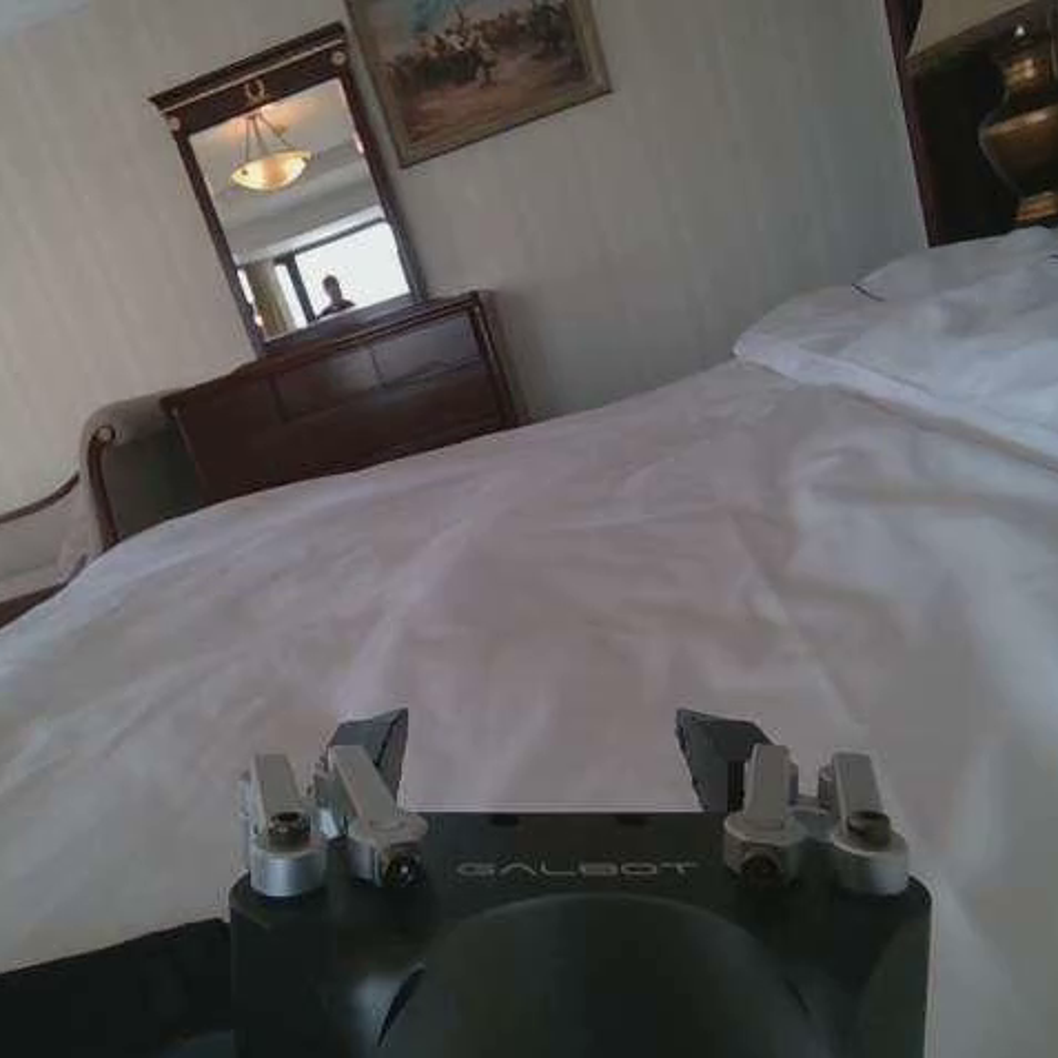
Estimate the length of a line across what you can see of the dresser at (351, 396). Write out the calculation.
Actual size ≈ 114.8 cm
Endpoints: (184, 444), (500, 354)
Size in pixels = √((500 - 184)² + (444 - 354)²) = 329 px
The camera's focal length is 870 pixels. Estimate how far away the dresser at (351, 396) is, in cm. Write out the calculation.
Distance from the camera = focal length · actual size / size in pixels = 870 · 114.8 / 329 = 303.6 cm
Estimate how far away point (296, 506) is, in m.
1.20
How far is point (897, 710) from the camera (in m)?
0.34
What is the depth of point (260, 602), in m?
0.78
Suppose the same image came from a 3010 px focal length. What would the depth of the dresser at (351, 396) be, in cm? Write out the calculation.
Distance from the camera = focal length · actual size / size in pixels = 3010 · 114.8 / 329 = 1050.3 cm
